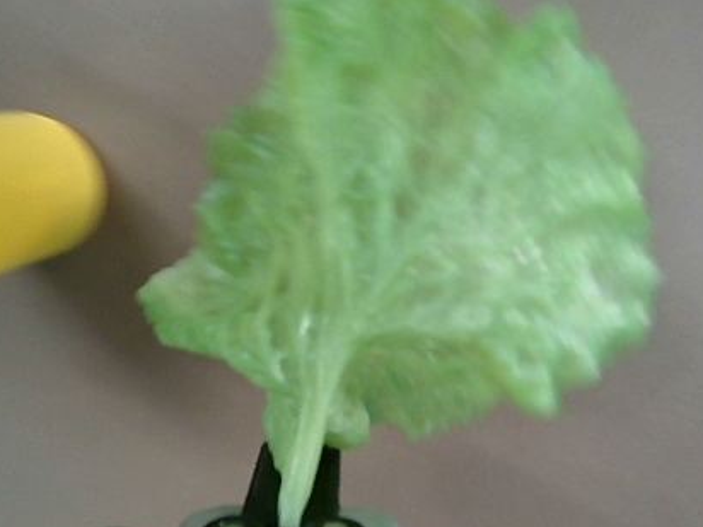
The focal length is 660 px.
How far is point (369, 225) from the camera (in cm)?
14.5
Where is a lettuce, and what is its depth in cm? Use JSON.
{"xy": [429, 260], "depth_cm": 14.6}
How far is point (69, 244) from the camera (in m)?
0.216
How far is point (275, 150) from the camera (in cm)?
15.9
